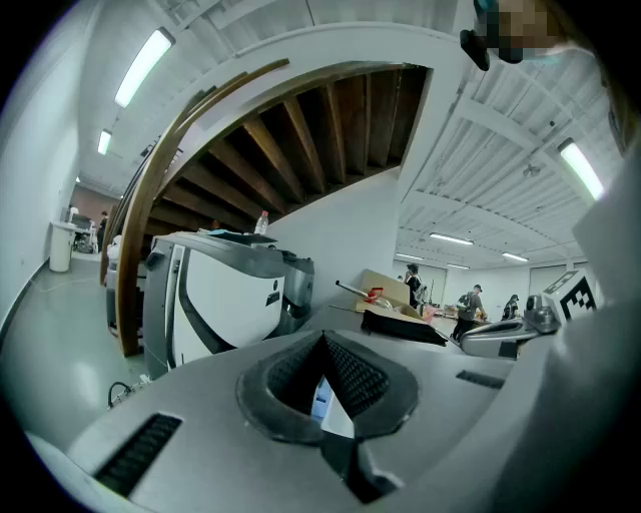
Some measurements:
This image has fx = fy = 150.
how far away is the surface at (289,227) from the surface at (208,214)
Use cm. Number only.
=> 89.1
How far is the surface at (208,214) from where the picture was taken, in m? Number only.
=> 1.224
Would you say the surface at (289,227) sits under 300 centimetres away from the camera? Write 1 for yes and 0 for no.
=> 1
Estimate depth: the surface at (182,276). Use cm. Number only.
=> 45.0
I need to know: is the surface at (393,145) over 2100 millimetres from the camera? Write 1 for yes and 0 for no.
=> 0
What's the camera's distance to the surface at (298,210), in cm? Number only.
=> 177.7
